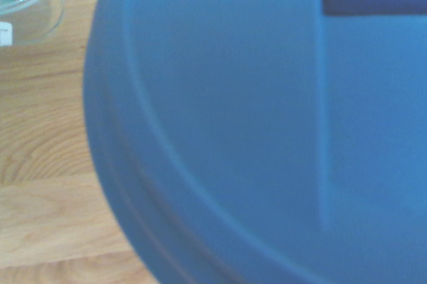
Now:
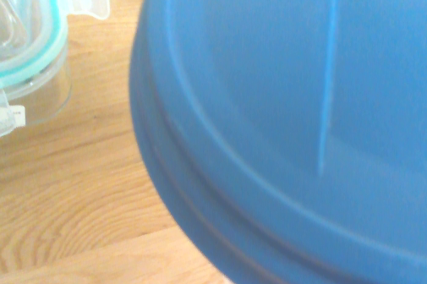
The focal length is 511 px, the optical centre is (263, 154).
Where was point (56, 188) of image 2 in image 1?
[33, 112]
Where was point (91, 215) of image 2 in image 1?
[64, 143]
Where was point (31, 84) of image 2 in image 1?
[21, 0]
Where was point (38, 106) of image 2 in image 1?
[26, 27]
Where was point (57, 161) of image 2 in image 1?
[38, 84]
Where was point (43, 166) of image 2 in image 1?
[23, 88]
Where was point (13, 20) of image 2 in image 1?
out of view
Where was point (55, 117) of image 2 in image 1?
[42, 40]
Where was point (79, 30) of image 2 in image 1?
out of view
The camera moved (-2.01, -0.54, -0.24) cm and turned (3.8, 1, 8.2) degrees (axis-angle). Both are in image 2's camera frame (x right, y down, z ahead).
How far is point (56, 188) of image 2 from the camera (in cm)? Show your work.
Match in image 1: (33, 112)
Lens distortion: small
Corrected for the turn = (33, 112) rotated by (-3.8, -1, -8.2) degrees = (21, 180)
Disparity in x = 21 − 56 = -35 px
Pixels from centre = 21 − 263 = -242 px
Depth = (focal length × move right − pixels from centre × move ahead) ÷ disparity = (511 × (-2.01) − (-242) × (-0.24)) ÷ (-35) = (-1027.11 − 58.08) ÷ (-35) = -1085.19 ÷ (-35) = 31.0 cm
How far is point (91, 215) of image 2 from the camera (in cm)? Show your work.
Match in image 1: (64, 143)
Lens distortion: small
Corrected for the turn = (64, 143) rotated by (-3.8, -1, -8.2) degrees = (56, 206)
Disparity in x = 56 − 91 = -35 px
Pixels from centre = 56 − 263 = -207 px
Depth = (focal length × move right − pixels from centre × move ahead) ÷ disparity = (511 × (-2.01) − (-207) × (-0.24)) ÷ (-35) = (-1027.11 − 49.68) ÷ (-35) = -1076.79 ÷ (-35) = 30.8 cm
